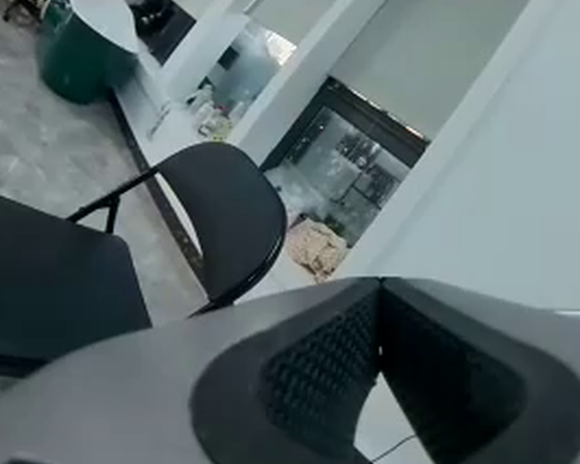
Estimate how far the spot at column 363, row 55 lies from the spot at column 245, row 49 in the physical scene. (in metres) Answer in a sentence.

In the real scene, the spot at column 245, row 49 and the spot at column 363, row 55 are separated by 1.19 m, point to point.

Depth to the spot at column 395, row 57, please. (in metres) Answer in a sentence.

The distance between the lens and the spot at column 395, row 57 is 1.37 m.

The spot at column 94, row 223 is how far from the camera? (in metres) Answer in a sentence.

Measured from the camera, the spot at column 94, row 223 is 1.48 m away.

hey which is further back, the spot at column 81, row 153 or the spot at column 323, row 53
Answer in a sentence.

Measured from the camera, the farther of the spot at column 81, row 153 and the spot at column 323, row 53 is the spot at column 81, row 153.

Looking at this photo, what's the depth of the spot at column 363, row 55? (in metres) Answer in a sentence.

From the viewpoint of this photo, the spot at column 363, row 55 is 1.47 m away.

